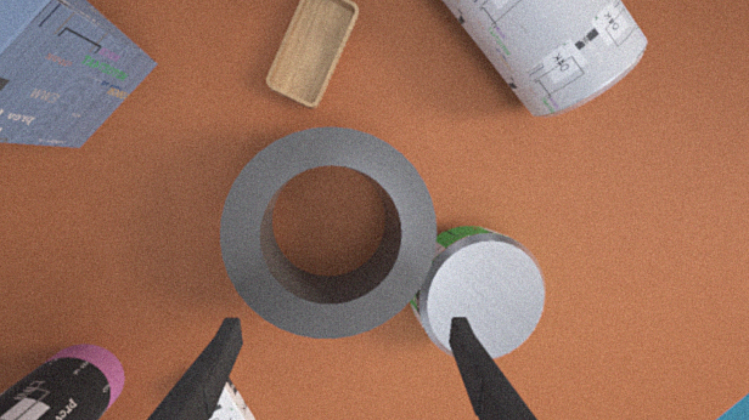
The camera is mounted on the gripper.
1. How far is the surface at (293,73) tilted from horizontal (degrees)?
0
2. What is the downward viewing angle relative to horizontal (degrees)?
78
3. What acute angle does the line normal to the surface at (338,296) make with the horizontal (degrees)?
0
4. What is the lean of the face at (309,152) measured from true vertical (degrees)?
90
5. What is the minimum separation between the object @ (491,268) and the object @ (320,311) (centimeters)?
0.7
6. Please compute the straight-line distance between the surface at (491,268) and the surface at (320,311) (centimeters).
10.8
